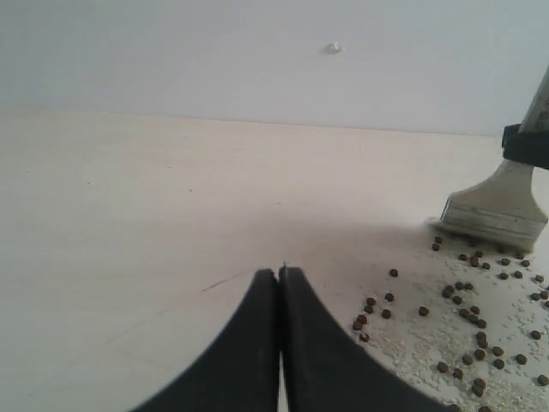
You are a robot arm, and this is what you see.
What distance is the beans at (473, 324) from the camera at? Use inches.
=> 14.2 inches
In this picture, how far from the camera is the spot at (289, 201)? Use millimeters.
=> 492 millimeters
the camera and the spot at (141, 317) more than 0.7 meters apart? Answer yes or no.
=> no
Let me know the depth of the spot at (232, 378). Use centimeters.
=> 6.8 centimeters
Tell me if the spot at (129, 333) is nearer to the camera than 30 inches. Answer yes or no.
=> yes
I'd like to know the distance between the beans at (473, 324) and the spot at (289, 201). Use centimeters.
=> 22.3 centimeters
